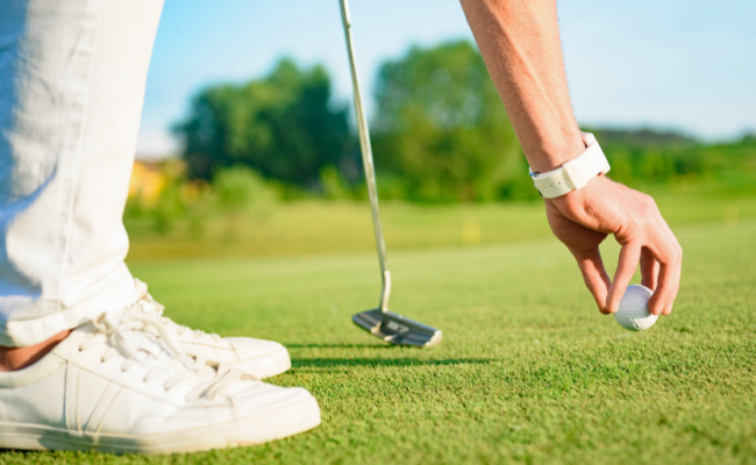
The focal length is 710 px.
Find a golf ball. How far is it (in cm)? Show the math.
Position in the image: (635, 309)
Endpoints: (634, 330), (636, 285)
Size in pixels = sqrt((636 - 634)**2 + (330 - 285)**2) = 45 px
True size ~ 4.4 cm
Distance from the camera = focal length * true size / size in pixels = 710 * 4.4 / 45 = 69.4 cm
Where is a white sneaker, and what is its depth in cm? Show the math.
Position in the image: (219, 345)
Endpoints: (134, 305), (284, 371)
Size in pixels = sqrt((284 - 134)**2 + (371 - 305)**2) = 164 px
True size ~ 17.3 cm
Distance from the camera = focal length * true size / size in pixels = 710 * 17.3 / 164 = 74.9 cm
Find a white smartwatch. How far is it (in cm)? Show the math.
Position in the image: (572, 171)
Endpoints: (540, 192), (603, 151)
Size in pixels = sqrt((603 - 540)**2 + (192 - 151)**2) = 75 px
True size ~ 6.2 cm
Distance from the camera = focal length * true size / size in pixels = 710 * 6.2 / 75 = 58.7 cm
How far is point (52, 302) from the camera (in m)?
0.574
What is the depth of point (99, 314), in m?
0.603
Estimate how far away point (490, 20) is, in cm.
60.0
